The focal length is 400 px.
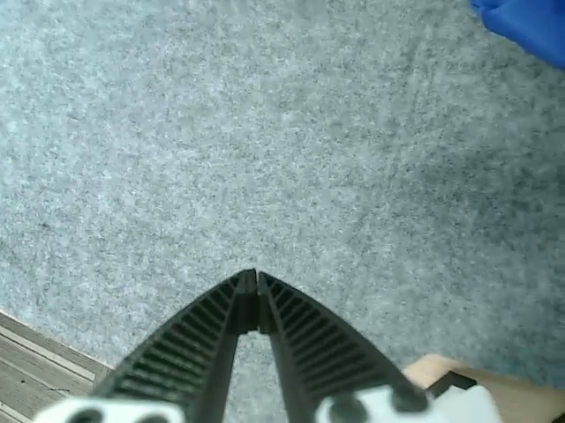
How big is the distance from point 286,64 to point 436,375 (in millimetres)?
194

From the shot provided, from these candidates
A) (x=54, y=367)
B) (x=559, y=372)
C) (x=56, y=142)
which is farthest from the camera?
(x=54, y=367)

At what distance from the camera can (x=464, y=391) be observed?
0.203 m

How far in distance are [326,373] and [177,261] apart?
19.1 cm

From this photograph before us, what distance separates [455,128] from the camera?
0.676ft

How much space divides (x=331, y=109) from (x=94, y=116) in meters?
0.164

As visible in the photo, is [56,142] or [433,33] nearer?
[433,33]

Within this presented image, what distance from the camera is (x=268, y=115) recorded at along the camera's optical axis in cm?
23.7

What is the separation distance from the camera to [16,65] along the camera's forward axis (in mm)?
295

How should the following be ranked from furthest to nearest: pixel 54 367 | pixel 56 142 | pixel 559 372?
pixel 54 367, pixel 56 142, pixel 559 372

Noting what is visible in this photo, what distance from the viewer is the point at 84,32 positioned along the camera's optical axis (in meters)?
0.275

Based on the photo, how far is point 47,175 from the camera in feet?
0.946

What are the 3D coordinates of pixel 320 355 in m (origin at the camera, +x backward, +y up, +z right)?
(-0.089, -0.032, 0.009)

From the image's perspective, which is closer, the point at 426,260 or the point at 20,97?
the point at 426,260

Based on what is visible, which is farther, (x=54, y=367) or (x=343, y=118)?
(x=54, y=367)

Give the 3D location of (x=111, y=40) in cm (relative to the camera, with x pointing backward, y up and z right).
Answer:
(-26.9, 11.5, -11.3)

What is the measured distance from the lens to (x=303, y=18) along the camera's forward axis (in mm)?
229

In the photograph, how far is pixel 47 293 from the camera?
291 millimetres

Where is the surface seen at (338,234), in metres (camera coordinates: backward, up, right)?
(-0.227, -0.013, 0.033)

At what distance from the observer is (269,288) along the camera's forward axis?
4.71 inches

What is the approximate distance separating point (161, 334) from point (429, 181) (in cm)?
16.3

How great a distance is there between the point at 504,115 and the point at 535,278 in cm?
8.2

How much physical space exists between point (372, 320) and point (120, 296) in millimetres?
168
